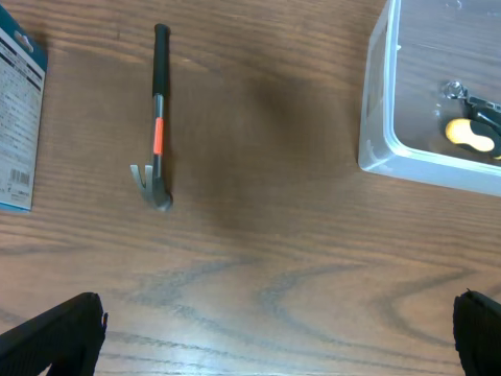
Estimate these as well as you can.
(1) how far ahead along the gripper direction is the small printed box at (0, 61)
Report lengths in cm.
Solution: Approximately 19.8 centimetres.
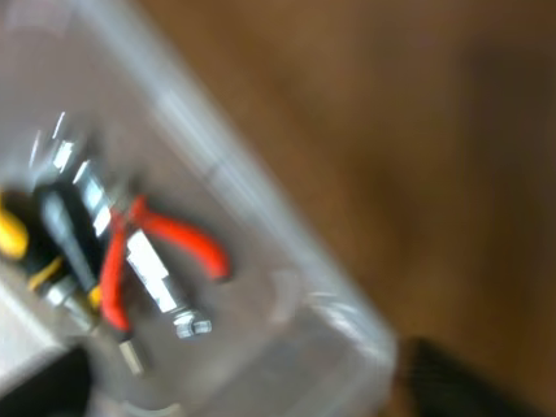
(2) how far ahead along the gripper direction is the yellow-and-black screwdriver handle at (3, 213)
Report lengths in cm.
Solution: Approximately 16.7 centimetres.
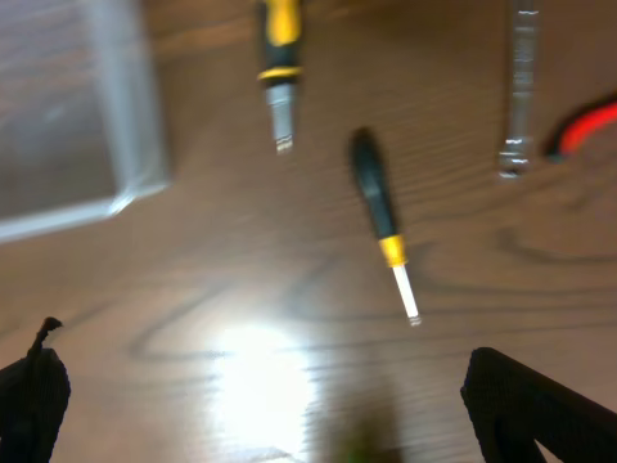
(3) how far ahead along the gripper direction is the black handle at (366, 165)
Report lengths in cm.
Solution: Approximately 23.0 centimetres.
